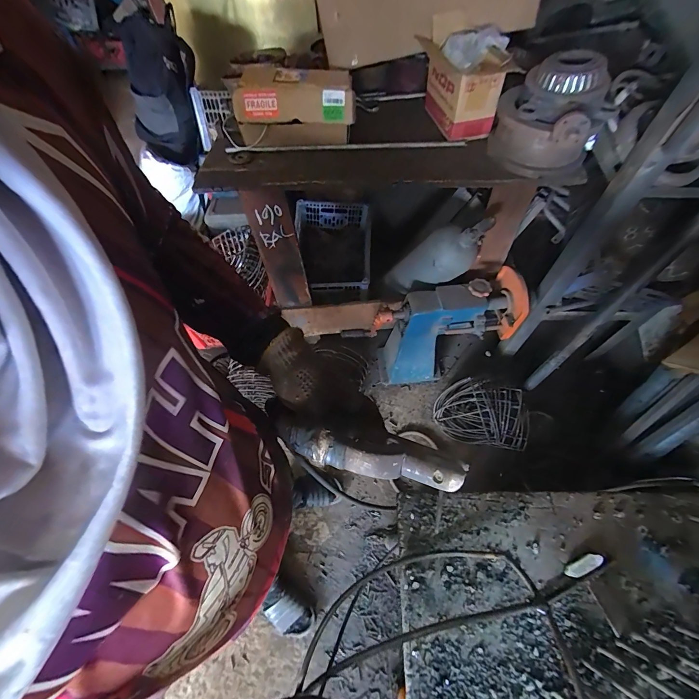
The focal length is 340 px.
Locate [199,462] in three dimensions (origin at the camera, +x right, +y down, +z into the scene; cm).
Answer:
(-10.4, 7.9, 23.9)

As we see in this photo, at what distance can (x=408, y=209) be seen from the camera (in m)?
1.35

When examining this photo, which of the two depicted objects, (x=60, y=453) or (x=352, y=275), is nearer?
(x=60, y=453)

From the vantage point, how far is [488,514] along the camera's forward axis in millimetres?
341

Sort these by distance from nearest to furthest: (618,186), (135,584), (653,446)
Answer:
1. (135,584)
2. (618,186)
3. (653,446)

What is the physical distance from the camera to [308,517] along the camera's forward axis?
1.12m

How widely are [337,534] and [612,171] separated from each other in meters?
1.24

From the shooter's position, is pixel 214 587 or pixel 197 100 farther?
pixel 197 100

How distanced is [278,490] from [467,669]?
218 mm

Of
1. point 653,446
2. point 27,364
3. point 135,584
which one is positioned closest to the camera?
point 27,364

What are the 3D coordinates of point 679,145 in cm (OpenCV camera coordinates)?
(63.0, -38.9, 65.5)

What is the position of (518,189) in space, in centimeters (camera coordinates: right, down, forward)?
(40.5, -38.3, 82.0)

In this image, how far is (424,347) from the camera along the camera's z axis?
1.21 metres

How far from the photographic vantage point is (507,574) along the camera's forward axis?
0.32 metres

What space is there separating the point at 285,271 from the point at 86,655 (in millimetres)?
983

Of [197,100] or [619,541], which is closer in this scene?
[619,541]

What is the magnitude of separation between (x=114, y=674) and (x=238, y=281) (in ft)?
1.06

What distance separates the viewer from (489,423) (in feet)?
3.83

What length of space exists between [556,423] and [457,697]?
3.821ft

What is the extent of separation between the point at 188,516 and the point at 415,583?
0.707 ft

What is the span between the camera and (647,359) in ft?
3.98

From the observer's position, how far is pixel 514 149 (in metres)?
0.77

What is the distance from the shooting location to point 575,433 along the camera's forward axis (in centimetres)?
118.7
